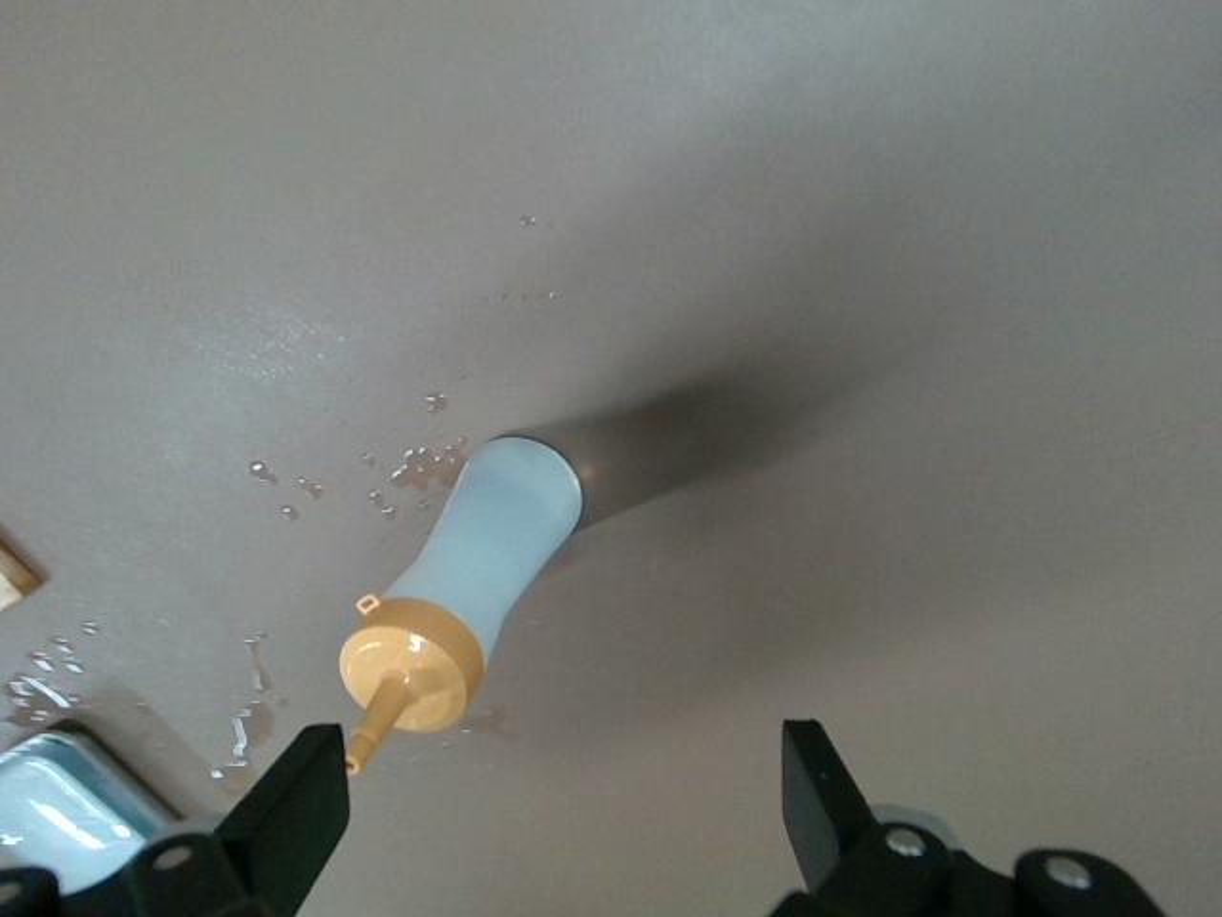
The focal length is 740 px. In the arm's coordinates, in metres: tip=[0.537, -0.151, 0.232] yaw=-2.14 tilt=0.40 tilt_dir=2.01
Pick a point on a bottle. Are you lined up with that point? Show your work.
Bottle: pixel (478, 554)
Going straight down, the gripper lands at: (692, 374)
Gap right in the image ≈ -0.080 m
Gap up in the image ≈ -0.053 m
Image right, in the arm's axes = (cos(yaw), sin(yaw)) = (cos(-2.14), sin(-2.14)) = (-0.539, -0.842)
Image up, in the arm's axes = (-sin(yaw), cos(yaw)) = (0.842, -0.539)
Move = gap right * image right + gap up * image up = -0.080 * (-0.539, -0.842) + (-0.053) * (0.842, -0.539) = (-0.002, 0.096) m
Target = tip + move = (0.537, -0.151) + (-0.002, 0.096) = (0.535, -0.055) m
Length of the move = sqrt((-0.002)^2 + 0.096^2) = 0.096 m
Lined up (within 0.02 m)? 0.096 >= 0.02, so no
